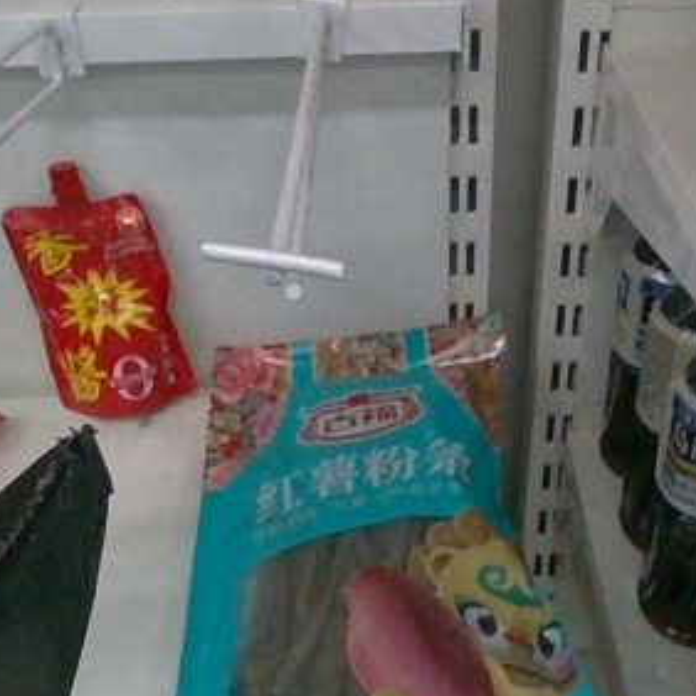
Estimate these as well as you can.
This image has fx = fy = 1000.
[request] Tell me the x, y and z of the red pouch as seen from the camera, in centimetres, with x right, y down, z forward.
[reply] [-20.7, 0.1, 62.6]
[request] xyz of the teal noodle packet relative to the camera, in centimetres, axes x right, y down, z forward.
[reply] [-1.7, 18.3, 44.4]
